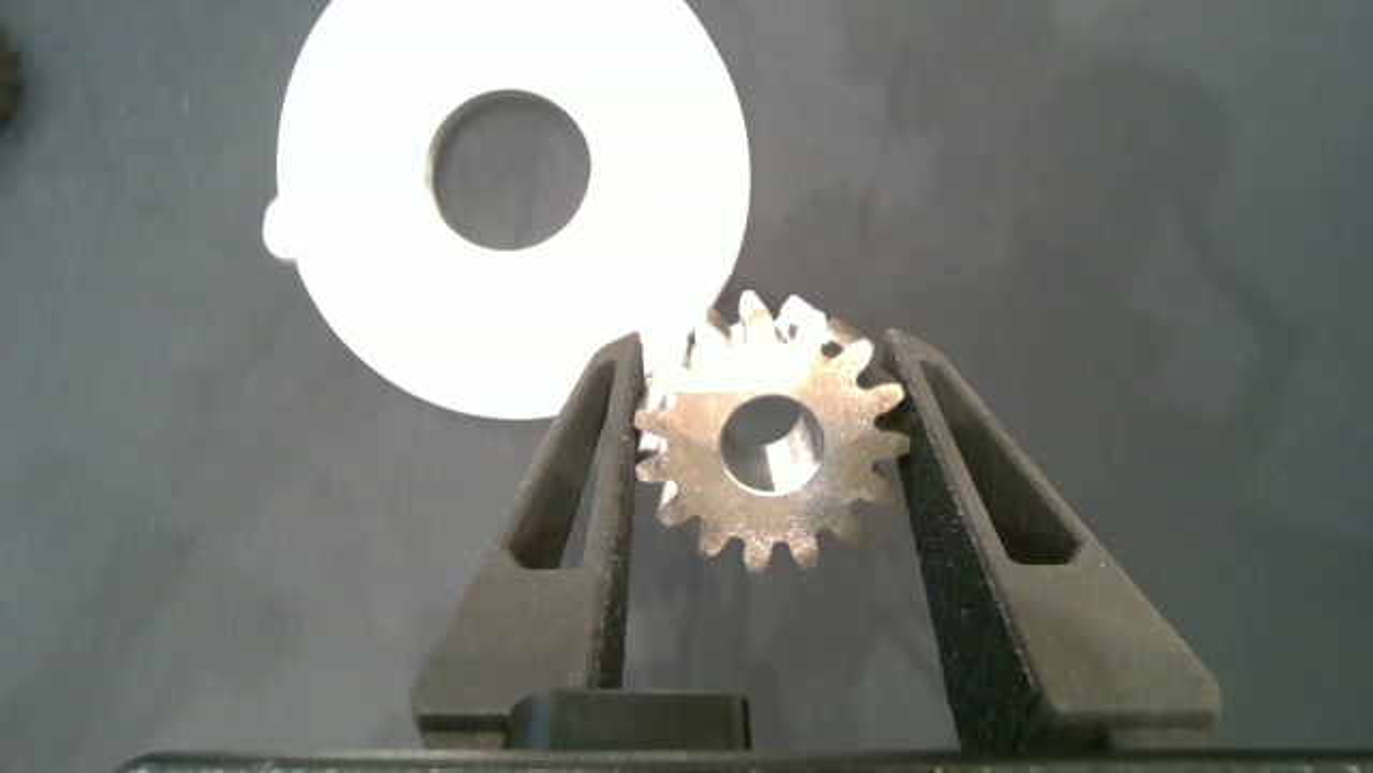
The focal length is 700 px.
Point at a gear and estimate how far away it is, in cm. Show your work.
Position in the image: (769, 490)
Opposite edges: (700, 530), (861, 338)
Size in pixels = √((861 - 700)² + (530 - 338)²) = 251 px
True size ≈ 3.7 cm
Depth = focal length × true size / size in pixels = 700 × 3.7 / 251 = 10.3 cm
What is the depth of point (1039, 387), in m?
0.21
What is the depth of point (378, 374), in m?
0.21
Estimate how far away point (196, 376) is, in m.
0.22
